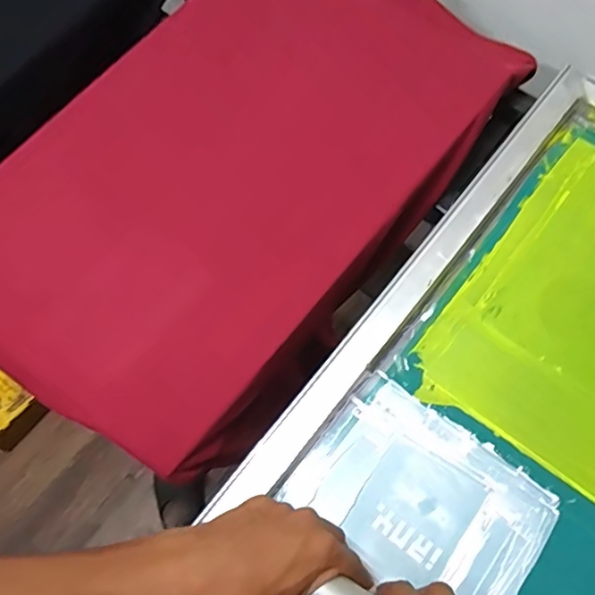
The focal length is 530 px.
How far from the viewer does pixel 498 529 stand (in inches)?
17.24

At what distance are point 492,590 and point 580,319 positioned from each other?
0.916ft

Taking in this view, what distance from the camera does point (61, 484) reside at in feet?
4.548

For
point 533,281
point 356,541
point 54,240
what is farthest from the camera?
point 54,240

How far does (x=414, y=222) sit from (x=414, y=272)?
141 millimetres

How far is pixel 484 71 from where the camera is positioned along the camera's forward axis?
673 mm

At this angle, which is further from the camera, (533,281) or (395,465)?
(533,281)

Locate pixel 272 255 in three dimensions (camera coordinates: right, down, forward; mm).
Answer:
(-27, -46, 644)

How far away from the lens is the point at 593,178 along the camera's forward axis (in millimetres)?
588

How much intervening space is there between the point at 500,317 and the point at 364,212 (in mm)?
223

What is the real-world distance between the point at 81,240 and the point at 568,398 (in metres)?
0.541

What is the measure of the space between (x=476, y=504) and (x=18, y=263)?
544mm

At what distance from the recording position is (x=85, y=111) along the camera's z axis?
2.310 feet

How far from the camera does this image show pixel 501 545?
43.2cm

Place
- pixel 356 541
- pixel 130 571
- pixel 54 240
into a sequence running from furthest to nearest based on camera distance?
pixel 54 240
pixel 356 541
pixel 130 571

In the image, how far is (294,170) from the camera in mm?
673

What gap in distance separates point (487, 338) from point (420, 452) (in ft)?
0.450

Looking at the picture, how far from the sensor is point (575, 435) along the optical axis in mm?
467

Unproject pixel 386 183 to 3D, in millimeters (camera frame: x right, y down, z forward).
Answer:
(110, -135, 659)

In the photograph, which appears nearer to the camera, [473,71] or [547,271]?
[547,271]

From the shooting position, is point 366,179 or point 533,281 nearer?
point 533,281

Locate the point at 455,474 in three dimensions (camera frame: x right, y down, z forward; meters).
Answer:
(0.146, 0.164, 0.462)

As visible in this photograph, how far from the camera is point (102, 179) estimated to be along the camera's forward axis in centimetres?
69.6
